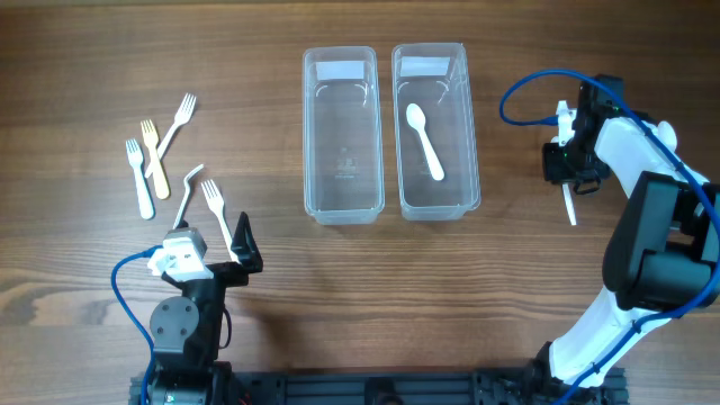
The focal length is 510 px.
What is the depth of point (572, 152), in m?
0.790
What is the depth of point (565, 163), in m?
0.833
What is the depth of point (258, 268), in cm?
73.5
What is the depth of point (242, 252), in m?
0.703
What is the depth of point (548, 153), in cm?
86.3
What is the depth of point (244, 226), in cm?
73.4
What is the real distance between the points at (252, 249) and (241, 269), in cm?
3.5
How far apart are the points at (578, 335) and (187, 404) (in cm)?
48.1
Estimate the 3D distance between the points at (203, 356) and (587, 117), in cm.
59.6
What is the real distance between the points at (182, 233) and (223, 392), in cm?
23.8
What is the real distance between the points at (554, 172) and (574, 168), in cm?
4.3
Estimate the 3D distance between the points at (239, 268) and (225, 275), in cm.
3.3
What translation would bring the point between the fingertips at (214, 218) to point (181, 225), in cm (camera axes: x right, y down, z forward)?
-4.8, 1.0, -0.3
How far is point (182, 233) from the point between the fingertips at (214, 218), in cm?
5.3
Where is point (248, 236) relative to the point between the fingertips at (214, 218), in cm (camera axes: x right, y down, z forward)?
5.4, 2.6, -1.7
